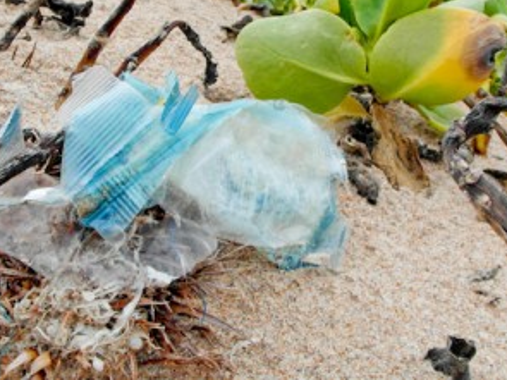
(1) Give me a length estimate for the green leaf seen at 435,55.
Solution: Roughly 0.097 metres at its longest.
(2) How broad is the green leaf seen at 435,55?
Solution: I'd estimate 0.066 metres.
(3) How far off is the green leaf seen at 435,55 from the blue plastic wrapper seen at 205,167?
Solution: Roughly 0.232 metres in a straight line.
